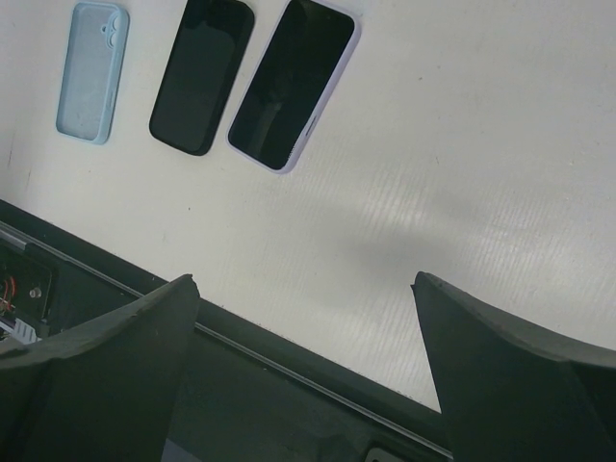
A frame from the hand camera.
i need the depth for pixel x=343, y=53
0.319m
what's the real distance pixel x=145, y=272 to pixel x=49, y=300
0.149m
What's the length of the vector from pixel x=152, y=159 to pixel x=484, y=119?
0.325m
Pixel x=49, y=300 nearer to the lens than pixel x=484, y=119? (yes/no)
no
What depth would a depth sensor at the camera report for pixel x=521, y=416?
0.075m
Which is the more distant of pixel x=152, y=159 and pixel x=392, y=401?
pixel x=152, y=159
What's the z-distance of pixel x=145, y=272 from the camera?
0.416m
